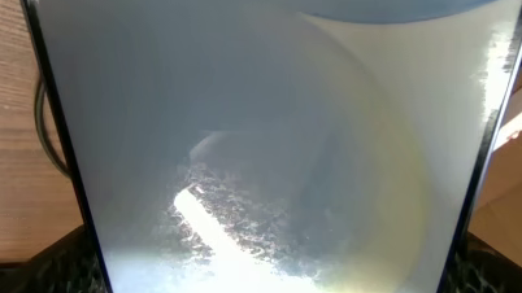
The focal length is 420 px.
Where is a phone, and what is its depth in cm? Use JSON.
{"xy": [278, 9], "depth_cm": 6.0}
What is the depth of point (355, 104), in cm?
6.7
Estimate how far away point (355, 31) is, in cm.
6.2
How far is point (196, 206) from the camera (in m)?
0.079
